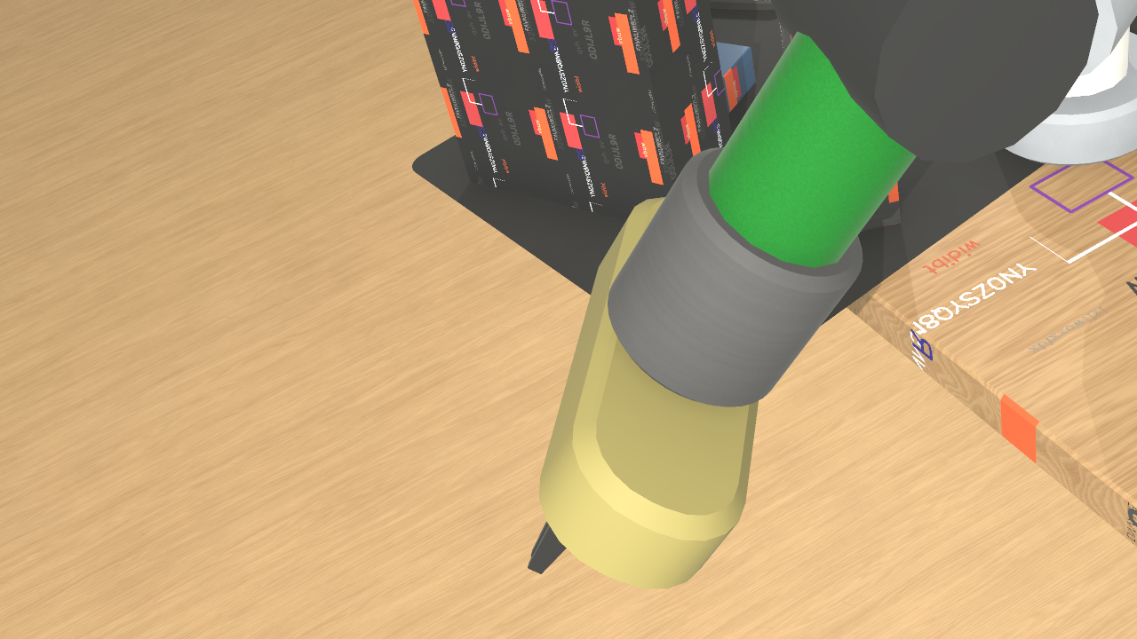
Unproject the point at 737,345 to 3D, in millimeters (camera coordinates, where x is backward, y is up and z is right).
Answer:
(-399, -7, 45)

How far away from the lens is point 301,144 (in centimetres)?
242.3

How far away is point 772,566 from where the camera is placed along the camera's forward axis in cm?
159.3

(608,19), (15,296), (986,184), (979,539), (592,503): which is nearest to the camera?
(592,503)

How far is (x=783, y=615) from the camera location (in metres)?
1.544

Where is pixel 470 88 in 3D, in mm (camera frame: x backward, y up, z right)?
(-909, 139, -59)

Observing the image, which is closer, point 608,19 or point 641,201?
point 608,19

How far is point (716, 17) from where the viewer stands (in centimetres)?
105.8

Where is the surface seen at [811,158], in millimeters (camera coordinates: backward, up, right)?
(-367, 39, 59)

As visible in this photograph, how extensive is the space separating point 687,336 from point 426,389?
153.5cm

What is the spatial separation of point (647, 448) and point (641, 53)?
44.4cm

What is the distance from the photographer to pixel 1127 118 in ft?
2.732

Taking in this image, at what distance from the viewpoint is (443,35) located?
35.06 inches

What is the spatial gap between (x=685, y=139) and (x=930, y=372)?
0.190 m

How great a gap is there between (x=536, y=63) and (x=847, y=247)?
1.616 ft

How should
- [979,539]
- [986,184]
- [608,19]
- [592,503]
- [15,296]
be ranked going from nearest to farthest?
[592,503] < [608,19] < [986,184] < [979,539] < [15,296]

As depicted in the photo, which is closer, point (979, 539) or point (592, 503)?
point (592, 503)

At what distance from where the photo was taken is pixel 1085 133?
836 millimetres

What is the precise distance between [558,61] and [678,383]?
46.7 centimetres

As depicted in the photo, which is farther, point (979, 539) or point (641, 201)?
point (979, 539)

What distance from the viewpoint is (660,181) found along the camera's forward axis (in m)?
0.864

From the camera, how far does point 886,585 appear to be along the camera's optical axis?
5.067ft
